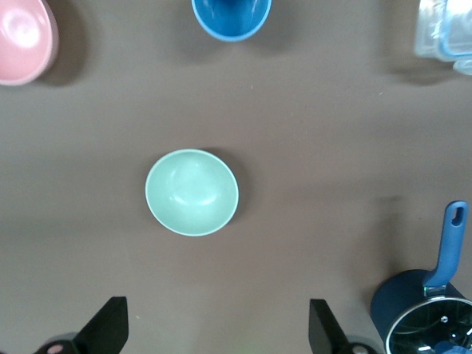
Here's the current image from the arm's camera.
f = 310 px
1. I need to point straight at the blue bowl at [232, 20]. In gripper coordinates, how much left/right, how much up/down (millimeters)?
1 mm to the right / 261 mm up
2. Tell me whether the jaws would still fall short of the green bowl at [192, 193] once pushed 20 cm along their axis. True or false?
True
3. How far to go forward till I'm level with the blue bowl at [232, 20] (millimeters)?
280 mm
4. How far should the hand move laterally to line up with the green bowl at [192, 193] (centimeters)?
6.6 cm to the left
